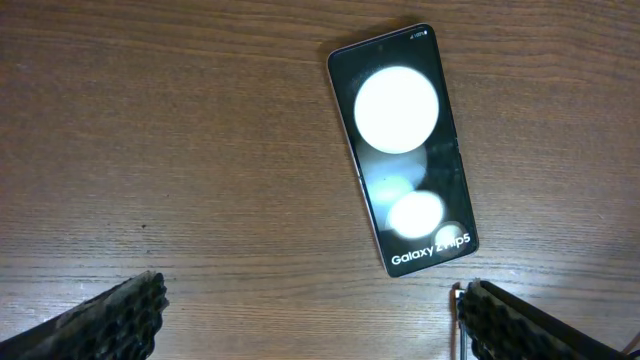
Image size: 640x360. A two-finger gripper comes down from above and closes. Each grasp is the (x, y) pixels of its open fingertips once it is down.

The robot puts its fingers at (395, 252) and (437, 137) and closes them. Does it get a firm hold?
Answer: No

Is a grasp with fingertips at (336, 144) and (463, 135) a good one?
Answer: Yes

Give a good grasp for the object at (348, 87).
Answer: [[344, 178], [467, 139]]

